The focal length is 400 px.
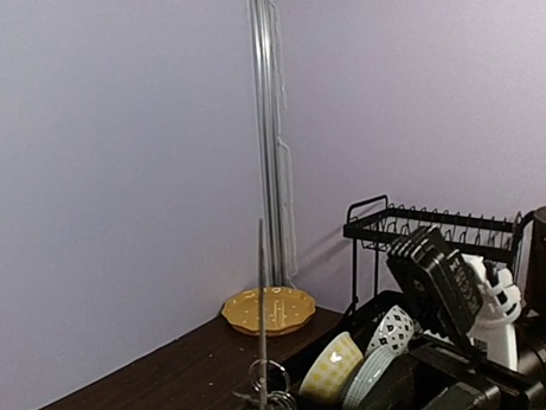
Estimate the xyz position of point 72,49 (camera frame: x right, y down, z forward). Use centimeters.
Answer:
(-31.0, -24.6, 53.7)

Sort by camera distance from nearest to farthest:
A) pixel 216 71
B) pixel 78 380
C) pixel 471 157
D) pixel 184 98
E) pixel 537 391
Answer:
pixel 537 391 < pixel 78 380 < pixel 471 157 < pixel 184 98 < pixel 216 71

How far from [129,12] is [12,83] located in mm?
244

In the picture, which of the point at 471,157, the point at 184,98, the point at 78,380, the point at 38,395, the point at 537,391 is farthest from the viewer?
the point at 184,98

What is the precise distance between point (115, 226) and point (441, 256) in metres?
0.576

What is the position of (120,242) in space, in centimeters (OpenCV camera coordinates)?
(-25.8, 6.2, 63.8)

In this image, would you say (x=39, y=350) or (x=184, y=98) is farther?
(x=184, y=98)

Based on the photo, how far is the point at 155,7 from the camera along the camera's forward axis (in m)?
0.644

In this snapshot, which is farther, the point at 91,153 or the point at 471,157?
the point at 471,157

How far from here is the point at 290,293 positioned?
882 millimetres

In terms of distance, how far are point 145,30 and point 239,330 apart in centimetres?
59.2

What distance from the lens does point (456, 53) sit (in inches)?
24.38

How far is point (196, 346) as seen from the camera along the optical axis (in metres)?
0.712

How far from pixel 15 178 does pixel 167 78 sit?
32.6 cm

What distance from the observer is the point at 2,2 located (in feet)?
1.424

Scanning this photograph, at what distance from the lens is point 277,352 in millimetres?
686

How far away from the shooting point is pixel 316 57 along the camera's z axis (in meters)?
0.797

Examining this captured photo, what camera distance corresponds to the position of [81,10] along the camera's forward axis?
0.534 metres

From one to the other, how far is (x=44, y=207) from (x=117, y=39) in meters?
0.302

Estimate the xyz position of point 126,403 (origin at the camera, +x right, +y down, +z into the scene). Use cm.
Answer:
(-23.1, 31.3, 54.7)

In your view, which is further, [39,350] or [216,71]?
[216,71]

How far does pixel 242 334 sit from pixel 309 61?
22.86 inches

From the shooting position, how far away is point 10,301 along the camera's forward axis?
48.6cm
